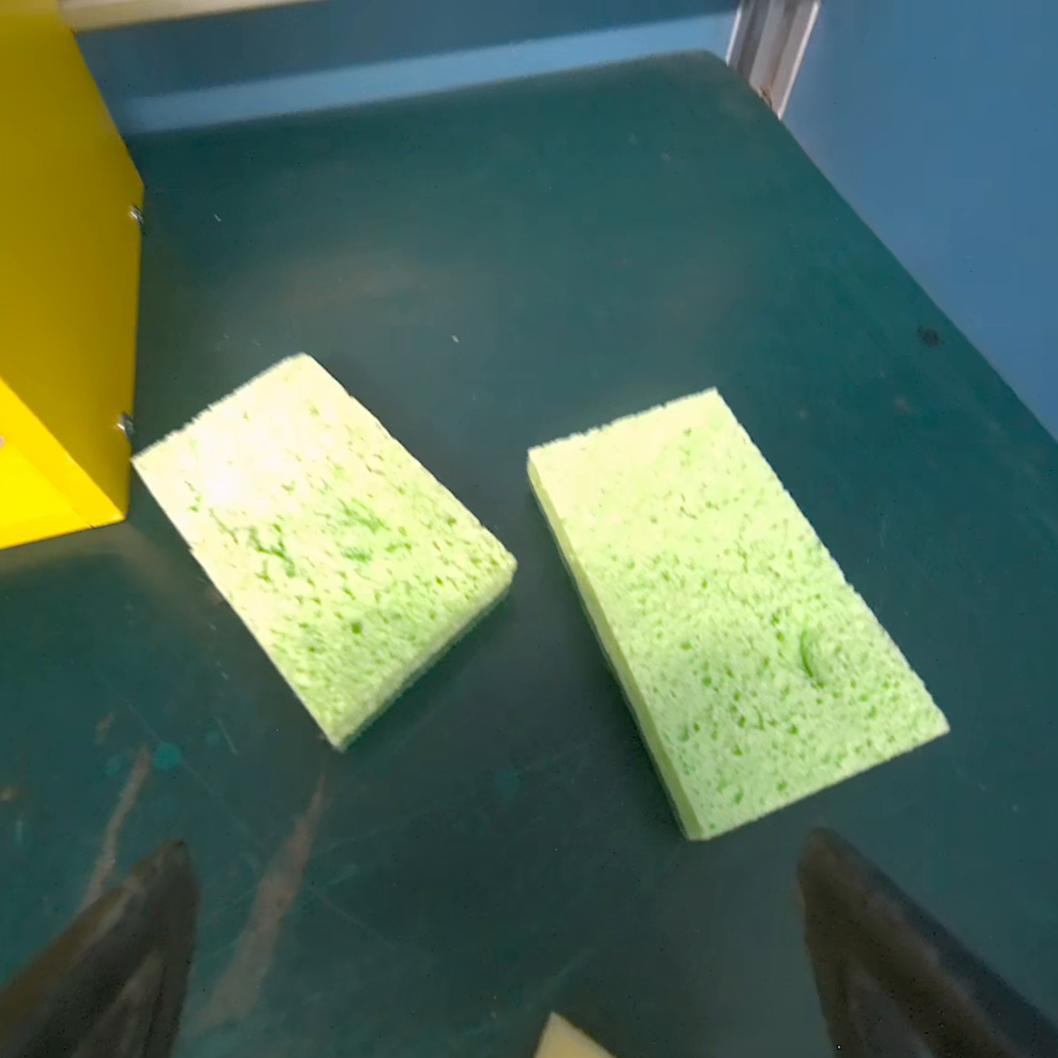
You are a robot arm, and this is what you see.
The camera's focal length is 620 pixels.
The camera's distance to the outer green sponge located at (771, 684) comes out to 7 inches.
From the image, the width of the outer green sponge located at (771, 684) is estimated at 3 inches.
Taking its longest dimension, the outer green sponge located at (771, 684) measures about 5 inches.
